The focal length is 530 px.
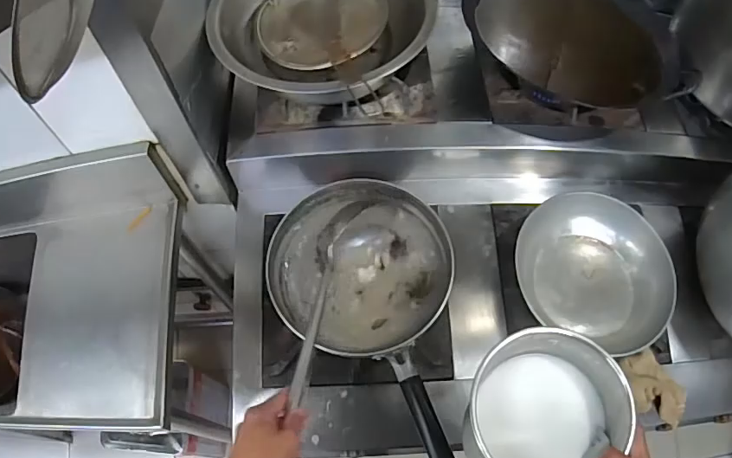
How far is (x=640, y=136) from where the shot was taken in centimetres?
103.3

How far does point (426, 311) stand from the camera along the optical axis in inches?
31.21

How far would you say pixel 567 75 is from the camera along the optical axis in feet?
4.33

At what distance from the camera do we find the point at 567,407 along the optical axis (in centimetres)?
53.3

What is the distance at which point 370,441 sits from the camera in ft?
2.66

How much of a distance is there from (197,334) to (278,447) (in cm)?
106.9

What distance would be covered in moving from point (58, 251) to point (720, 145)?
4.143 feet

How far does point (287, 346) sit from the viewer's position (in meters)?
0.79

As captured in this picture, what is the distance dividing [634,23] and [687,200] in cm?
36.5

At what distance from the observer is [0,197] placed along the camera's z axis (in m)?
0.79

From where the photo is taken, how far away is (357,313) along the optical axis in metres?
0.81

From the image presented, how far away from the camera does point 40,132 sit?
0.73m

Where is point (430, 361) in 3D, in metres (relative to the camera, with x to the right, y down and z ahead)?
(0.099, 0.199, 0.787)

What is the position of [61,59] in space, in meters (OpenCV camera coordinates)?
(-0.265, -0.163, 0.404)

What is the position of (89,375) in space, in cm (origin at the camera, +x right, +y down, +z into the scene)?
(-43.8, 21.8, 73.8)
